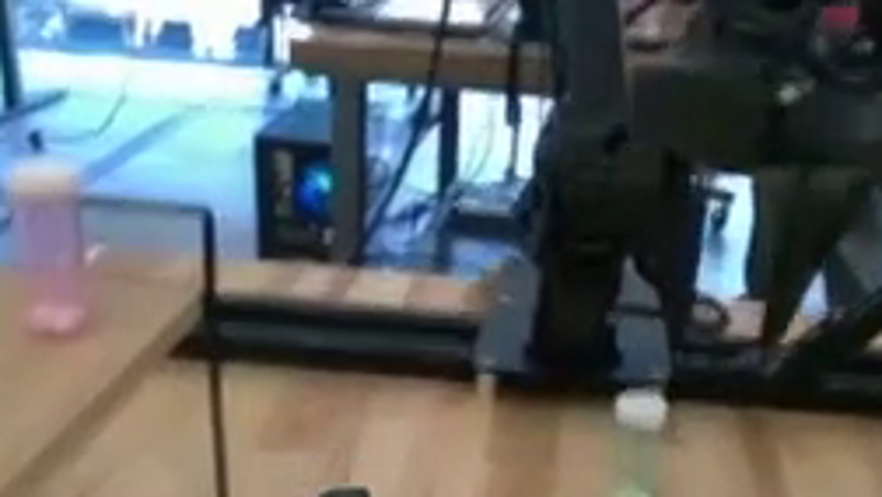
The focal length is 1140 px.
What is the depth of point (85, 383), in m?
0.387
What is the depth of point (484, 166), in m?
3.257
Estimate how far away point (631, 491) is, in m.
0.624
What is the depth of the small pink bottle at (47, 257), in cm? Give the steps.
Physical span ≈ 6.4 cm
Opposite edges: (42, 158), (52, 333)
Span in the image = √((52 - 42)² + (333 - 158)²) = 175 px
Distance from the camera = focal length × physical span / span in the image = 1140 × 6.4 / 175 = 41.7 cm
